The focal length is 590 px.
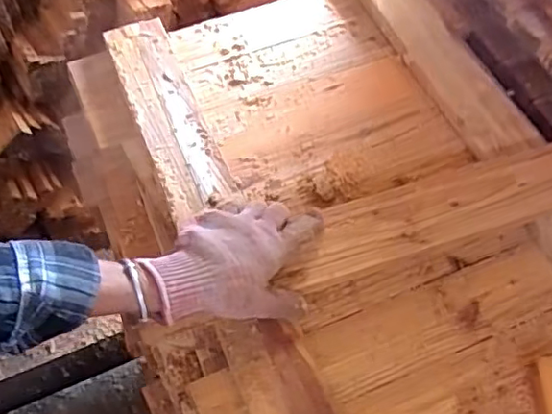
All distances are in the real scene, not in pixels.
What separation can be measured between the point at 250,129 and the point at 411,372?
0.320 meters

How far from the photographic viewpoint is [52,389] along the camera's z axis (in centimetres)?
117.8

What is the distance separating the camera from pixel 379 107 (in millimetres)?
697

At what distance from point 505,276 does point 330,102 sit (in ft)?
0.904

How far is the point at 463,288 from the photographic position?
22.53 inches

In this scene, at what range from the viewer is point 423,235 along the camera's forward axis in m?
0.561

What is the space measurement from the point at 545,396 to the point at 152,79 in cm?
51.4

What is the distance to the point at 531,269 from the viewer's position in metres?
0.588

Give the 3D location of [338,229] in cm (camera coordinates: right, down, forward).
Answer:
(5.8, 2.2, 55.5)

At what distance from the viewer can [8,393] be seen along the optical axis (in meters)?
1.166

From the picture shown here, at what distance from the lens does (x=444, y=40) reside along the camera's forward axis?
0.737 m

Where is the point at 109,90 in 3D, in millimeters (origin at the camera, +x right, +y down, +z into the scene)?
(-190, -130, 681)

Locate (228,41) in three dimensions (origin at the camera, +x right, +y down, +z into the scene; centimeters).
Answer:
(-5.9, -19.9, 74.7)

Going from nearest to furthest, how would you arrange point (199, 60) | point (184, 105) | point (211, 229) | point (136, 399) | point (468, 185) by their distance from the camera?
point (211, 229)
point (468, 185)
point (184, 105)
point (199, 60)
point (136, 399)

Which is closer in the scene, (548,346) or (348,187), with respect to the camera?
(548,346)

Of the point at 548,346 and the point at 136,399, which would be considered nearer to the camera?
the point at 548,346

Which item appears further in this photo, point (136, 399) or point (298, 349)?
point (136, 399)

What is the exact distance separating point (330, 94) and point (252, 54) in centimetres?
11.2

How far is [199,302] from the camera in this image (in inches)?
18.64

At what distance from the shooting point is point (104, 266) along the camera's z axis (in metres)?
0.456

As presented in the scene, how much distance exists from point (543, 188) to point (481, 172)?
61 millimetres

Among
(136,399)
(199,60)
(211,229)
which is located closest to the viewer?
(211,229)

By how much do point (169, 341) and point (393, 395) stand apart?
0.220 m
